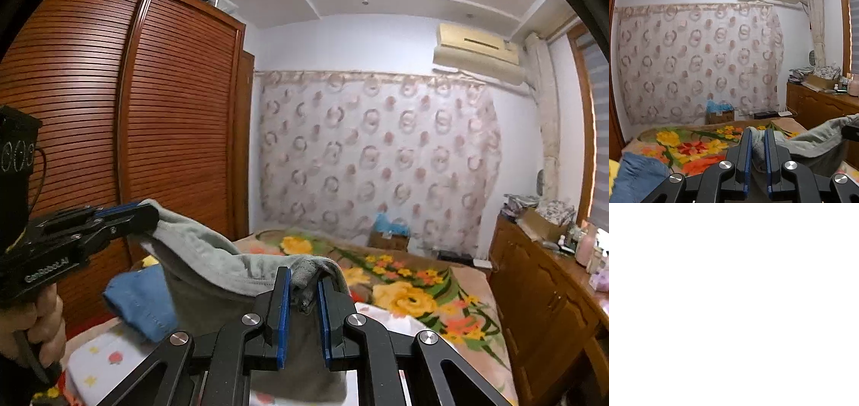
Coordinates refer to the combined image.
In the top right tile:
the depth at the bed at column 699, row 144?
roughly 117 centimeters
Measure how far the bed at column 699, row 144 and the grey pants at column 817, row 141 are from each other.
roughly 112 centimeters
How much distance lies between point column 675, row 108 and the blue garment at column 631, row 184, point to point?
roughly 181 centimeters
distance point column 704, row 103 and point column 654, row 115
roughly 71 centimeters
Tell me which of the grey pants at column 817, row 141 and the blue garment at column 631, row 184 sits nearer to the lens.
the grey pants
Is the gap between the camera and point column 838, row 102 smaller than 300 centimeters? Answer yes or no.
yes
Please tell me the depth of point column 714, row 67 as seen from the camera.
roughly 205 centimeters
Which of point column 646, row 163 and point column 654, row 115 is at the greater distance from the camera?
point column 654, row 115
